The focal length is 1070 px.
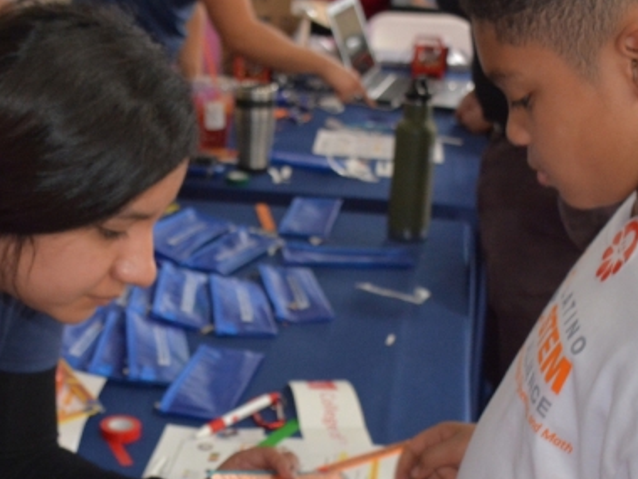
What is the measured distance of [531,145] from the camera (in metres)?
1.09

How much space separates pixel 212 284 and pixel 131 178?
0.95 m

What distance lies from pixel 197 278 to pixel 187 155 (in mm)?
901

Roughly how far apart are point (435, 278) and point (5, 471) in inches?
41.2

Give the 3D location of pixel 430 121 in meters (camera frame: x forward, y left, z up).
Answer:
(2.21, -0.22, 0.24)

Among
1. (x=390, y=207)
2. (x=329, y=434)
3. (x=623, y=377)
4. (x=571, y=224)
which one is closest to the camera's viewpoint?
(x=623, y=377)

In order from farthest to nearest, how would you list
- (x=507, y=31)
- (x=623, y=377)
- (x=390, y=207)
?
(x=390, y=207)
(x=507, y=31)
(x=623, y=377)

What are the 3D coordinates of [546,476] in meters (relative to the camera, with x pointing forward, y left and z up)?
(1.01, -0.21, -0.22)

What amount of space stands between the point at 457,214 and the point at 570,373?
4.95 ft

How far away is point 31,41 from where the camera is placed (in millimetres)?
989

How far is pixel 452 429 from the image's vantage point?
1370mm

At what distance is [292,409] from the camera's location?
1583mm

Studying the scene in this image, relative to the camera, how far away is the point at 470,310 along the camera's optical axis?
201 centimetres

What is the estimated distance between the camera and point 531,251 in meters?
2.07

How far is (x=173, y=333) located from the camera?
1.76m

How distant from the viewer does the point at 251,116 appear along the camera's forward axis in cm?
256

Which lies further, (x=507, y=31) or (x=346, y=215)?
(x=346, y=215)

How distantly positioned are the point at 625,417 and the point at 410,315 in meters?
1.04

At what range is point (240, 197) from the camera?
8.32 feet

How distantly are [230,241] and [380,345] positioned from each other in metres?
0.50

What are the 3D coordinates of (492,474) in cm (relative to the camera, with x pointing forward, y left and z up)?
(110, -18, -24)

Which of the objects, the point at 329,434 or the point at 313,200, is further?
the point at 313,200

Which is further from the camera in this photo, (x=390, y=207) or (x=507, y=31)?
(x=390, y=207)
